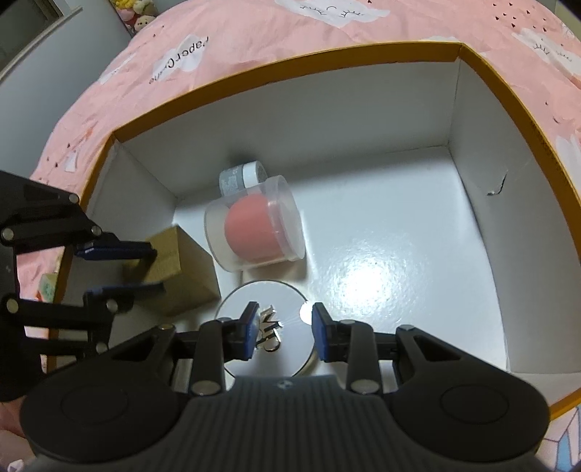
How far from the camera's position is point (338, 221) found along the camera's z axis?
21.9 centimetres

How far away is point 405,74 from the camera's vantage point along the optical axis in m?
0.154

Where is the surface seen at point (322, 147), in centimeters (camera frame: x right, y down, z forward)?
(3.3, -8.6, 22.8)

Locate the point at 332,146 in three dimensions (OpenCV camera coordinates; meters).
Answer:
(0.041, -0.087, 0.227)

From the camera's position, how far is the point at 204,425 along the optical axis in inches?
1.64

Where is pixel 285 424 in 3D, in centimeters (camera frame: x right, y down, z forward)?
(0.0, 3.3, 4.3)

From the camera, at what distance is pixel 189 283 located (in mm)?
186

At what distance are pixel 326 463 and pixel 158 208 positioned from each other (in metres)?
0.265

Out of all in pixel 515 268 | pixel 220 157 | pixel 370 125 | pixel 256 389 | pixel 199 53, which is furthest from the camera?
pixel 199 53

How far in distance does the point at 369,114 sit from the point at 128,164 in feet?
0.698

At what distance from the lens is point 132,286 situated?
0.494 ft

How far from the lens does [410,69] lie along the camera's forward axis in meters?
0.149

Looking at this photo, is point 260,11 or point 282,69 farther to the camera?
point 260,11

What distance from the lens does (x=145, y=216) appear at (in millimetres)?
231

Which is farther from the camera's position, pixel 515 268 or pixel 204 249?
pixel 204 249

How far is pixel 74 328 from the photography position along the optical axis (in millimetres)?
106

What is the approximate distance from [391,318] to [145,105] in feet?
1.685

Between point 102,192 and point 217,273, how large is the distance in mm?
121

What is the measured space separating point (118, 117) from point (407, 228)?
53.4 cm

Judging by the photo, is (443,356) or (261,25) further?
(261,25)

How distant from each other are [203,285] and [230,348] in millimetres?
109

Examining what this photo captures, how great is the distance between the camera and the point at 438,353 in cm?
7.1

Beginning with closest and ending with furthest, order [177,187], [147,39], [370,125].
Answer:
[370,125]
[177,187]
[147,39]
